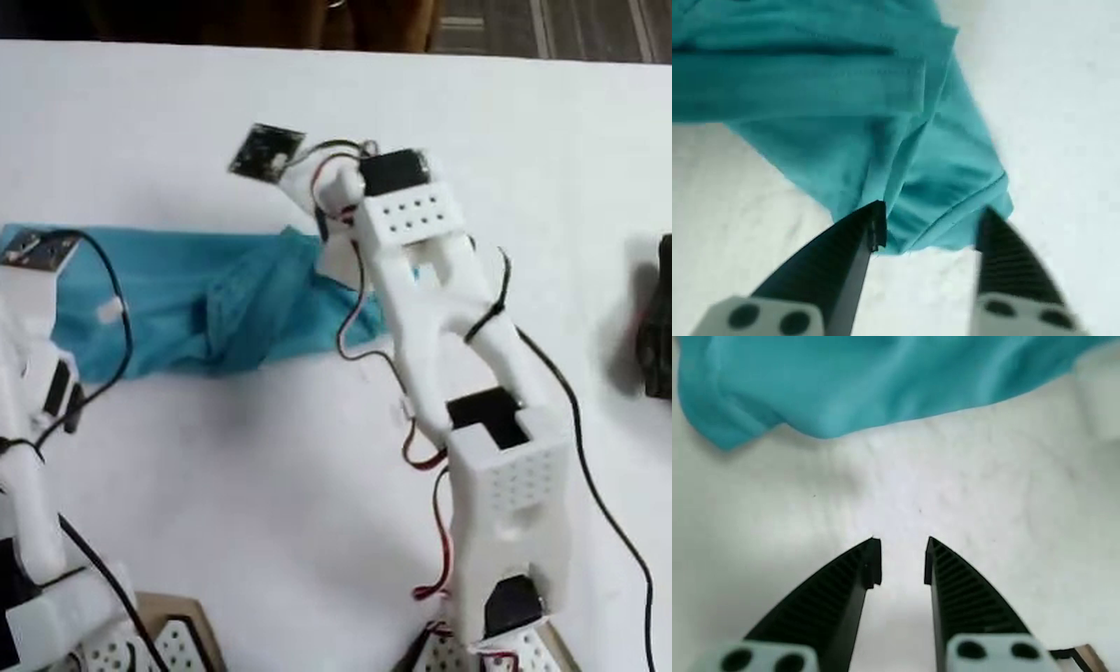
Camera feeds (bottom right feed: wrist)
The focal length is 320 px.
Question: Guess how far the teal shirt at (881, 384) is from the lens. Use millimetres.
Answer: Estimated at 128 millimetres.

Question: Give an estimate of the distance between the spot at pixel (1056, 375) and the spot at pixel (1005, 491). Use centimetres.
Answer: My estimate is 5.6 centimetres.

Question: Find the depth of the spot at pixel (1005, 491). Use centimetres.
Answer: The camera is 16.0 centimetres from the spot at pixel (1005, 491).

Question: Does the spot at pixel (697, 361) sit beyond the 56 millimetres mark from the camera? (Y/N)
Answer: Y

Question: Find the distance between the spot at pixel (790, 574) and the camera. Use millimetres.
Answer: Looks like 181 millimetres.

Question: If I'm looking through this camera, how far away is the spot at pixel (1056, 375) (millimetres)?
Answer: Roughly 133 millimetres from the viewpoint.

